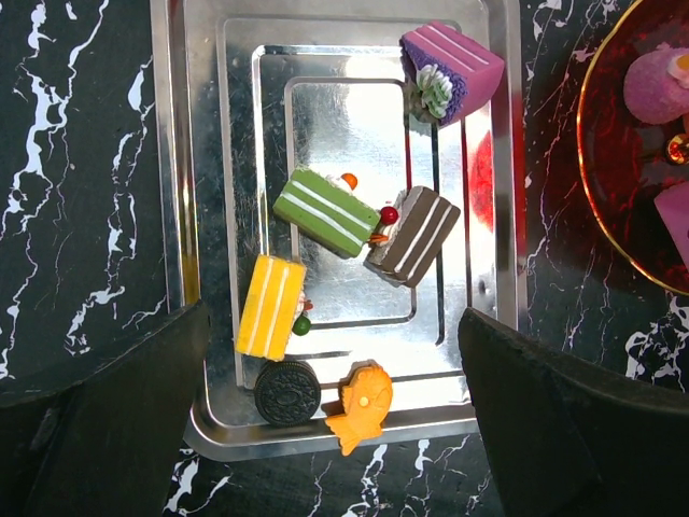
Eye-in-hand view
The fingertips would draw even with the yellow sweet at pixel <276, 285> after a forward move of 3.0 inches.
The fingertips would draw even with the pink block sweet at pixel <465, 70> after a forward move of 6.9 inches.
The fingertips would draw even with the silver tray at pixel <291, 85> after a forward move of 7.9 inches.
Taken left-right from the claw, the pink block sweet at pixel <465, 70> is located 3.2 inches right.
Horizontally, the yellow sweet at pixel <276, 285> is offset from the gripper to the left.
